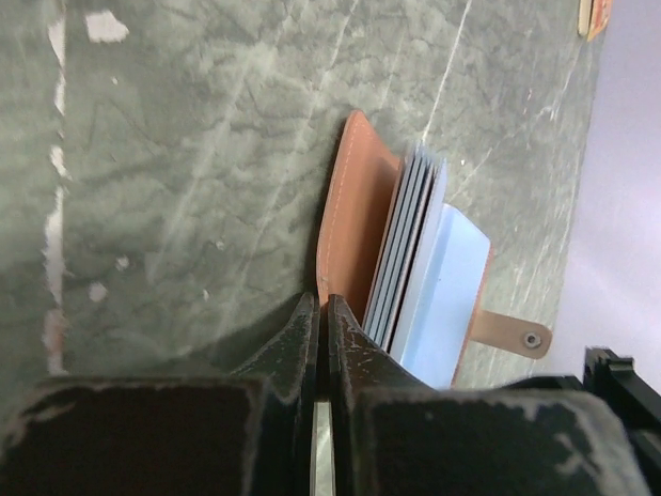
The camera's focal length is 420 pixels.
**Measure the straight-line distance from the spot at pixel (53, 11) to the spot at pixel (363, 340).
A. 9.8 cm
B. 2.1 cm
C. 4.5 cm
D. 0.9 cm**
A

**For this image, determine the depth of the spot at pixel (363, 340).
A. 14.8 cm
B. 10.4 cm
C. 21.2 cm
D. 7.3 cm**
B

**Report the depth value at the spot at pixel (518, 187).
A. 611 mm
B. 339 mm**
B

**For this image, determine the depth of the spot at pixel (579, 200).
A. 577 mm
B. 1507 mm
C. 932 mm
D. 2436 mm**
A

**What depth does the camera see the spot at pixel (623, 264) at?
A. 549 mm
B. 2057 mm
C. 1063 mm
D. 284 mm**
A

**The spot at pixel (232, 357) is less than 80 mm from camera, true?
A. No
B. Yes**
A

